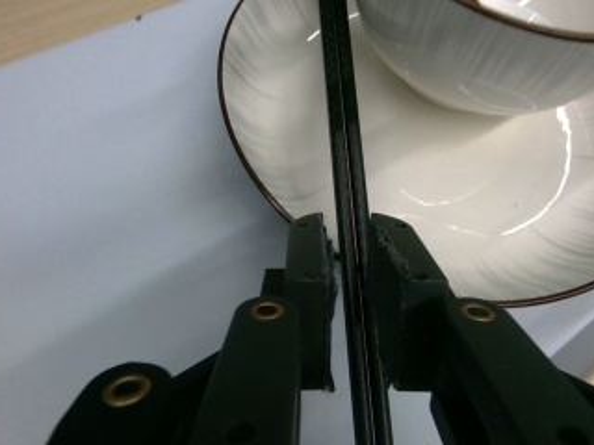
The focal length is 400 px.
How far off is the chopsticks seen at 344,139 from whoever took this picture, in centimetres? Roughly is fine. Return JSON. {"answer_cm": 12}
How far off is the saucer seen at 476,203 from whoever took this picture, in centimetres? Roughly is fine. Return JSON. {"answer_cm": 16}
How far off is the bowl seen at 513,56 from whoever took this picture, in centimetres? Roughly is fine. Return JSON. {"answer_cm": 11}
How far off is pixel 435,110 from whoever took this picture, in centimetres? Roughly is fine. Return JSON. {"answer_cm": 18}
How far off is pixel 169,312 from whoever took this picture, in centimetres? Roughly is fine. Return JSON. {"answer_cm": 15}
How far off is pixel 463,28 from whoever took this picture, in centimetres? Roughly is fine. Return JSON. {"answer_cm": 11}
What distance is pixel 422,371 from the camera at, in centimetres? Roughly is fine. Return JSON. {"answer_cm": 8}
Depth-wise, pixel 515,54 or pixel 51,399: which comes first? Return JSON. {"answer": "pixel 515,54"}
